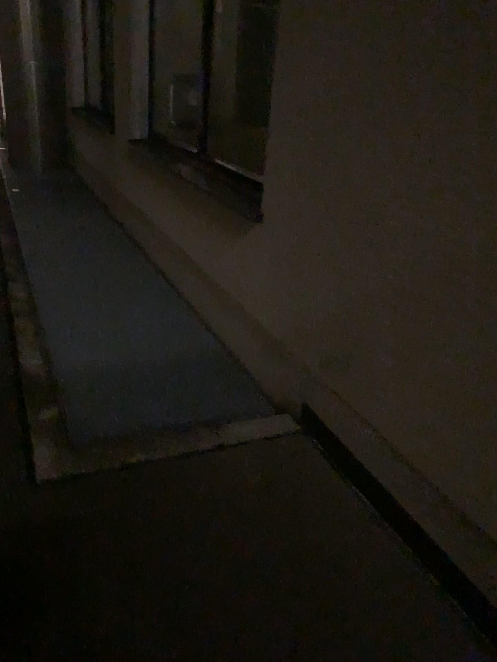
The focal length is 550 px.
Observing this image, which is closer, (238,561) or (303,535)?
(238,561)

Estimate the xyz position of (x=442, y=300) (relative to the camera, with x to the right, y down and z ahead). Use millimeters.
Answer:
(558, -68, 1568)

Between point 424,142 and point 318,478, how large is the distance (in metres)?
1.26

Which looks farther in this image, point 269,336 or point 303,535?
point 269,336

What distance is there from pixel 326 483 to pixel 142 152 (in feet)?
10.8

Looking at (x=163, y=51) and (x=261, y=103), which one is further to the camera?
(x=163, y=51)

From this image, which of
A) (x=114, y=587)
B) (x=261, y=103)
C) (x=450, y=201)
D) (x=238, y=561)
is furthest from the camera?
(x=261, y=103)

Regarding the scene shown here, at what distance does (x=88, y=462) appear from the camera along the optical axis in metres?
2.09

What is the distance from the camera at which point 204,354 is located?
9.82 ft

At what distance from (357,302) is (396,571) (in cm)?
89

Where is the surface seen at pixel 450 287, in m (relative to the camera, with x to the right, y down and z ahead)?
(0.57, -0.10, 1.53)

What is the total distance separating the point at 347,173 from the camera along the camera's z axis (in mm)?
1924

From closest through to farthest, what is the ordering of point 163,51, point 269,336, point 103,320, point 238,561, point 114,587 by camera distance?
point 114,587
point 238,561
point 269,336
point 103,320
point 163,51

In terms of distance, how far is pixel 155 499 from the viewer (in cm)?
195

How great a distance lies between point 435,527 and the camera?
5.62 feet

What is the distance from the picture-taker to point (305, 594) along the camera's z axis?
64.3 inches

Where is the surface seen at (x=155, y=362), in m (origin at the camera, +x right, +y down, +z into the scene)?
(-0.48, 0.20, 2.85)

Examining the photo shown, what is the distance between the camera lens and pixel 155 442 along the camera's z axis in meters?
2.23

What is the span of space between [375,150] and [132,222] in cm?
343

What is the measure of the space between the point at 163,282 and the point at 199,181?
938mm

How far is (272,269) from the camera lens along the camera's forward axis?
2.55 metres

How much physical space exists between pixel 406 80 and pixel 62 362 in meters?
2.05

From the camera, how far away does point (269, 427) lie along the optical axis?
7.87ft
